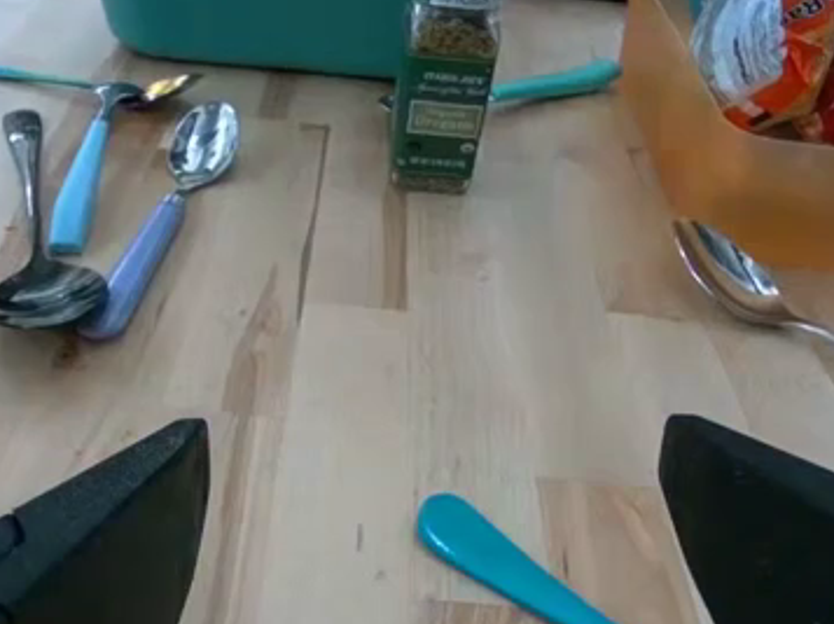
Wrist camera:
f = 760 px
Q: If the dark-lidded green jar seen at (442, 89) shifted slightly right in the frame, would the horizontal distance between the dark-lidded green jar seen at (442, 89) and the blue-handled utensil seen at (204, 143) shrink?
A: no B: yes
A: A
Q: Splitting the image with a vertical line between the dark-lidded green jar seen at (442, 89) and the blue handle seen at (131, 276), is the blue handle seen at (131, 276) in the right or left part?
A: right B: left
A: B
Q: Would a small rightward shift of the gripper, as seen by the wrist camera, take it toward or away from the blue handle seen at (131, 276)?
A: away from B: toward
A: A
